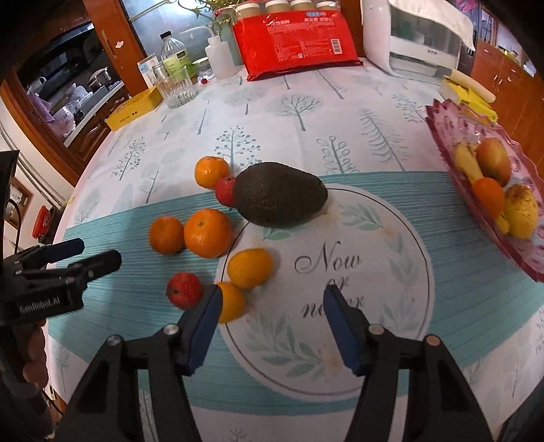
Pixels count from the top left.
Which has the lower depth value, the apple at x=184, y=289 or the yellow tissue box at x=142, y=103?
apple

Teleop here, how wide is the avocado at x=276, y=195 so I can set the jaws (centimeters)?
5.3

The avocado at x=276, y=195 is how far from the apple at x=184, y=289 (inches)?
4.2

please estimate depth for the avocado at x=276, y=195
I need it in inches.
6.3

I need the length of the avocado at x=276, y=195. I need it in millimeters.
77

